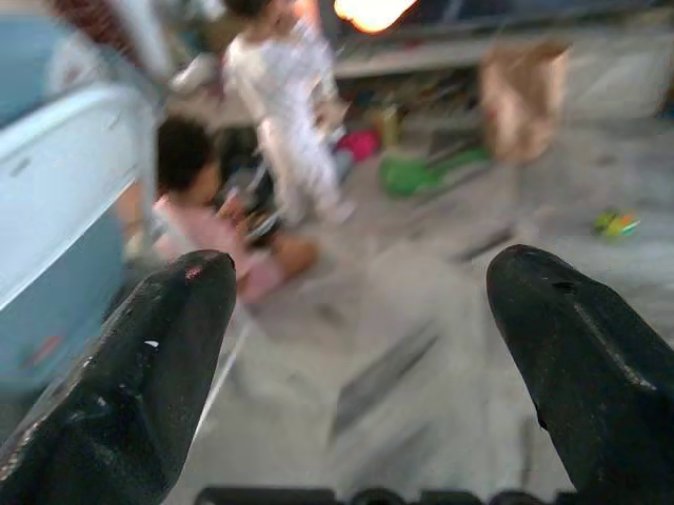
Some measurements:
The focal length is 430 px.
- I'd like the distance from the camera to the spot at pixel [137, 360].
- Approximately 2.4 in
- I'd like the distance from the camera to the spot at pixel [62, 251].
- Approximately 22.2 in
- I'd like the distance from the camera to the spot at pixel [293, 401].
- Approximately 38.1 in
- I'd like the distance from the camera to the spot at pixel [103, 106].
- Approximately 21.0 in
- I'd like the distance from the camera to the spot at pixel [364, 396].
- Approximately 37.2 in
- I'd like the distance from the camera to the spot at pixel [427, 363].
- Approximately 38.4 in
